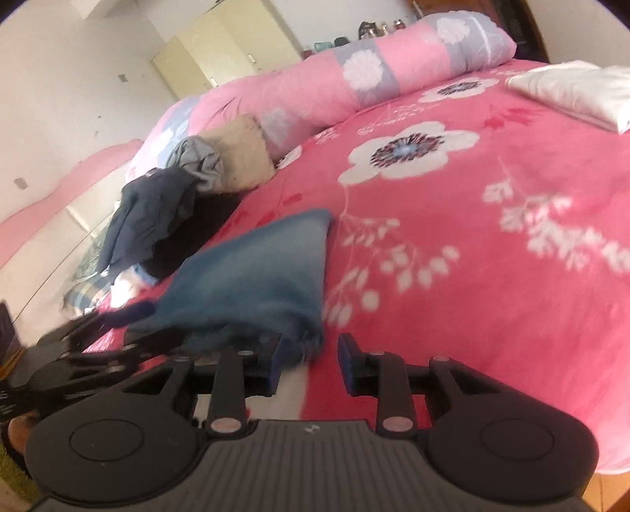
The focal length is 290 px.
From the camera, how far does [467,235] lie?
23.1 centimetres

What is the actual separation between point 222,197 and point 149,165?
1.519 feet

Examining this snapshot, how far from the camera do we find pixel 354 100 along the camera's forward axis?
29.65 inches

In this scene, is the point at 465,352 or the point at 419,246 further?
the point at 419,246

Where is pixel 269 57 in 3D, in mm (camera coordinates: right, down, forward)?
(-429, -1791, 1905)

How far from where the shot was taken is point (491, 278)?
185 mm

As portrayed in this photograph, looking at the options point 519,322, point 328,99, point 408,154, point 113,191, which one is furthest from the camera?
point 113,191

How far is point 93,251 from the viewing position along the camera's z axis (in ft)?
3.251

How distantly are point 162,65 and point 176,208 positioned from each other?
2.495 m

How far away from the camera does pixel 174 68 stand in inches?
76.10

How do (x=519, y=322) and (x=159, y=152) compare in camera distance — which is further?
(x=159, y=152)

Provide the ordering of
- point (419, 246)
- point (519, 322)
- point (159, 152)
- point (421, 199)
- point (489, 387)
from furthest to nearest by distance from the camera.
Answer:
1. point (159, 152)
2. point (421, 199)
3. point (419, 246)
4. point (519, 322)
5. point (489, 387)

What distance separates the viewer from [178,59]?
6.110ft

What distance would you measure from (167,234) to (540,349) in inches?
26.17

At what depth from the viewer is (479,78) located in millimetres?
628

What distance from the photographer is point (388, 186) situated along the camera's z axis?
1.264ft

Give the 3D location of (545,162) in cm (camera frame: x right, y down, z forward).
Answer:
(26.1, -12.7, 24.5)

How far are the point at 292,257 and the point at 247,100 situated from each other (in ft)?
2.570

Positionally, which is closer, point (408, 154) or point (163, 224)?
point (408, 154)

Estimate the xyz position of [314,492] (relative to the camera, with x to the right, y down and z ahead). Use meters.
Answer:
(-0.001, 0.037, 0.038)

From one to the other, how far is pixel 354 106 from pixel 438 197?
0.632 metres

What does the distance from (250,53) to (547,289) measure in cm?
263.3

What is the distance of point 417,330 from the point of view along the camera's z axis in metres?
0.189
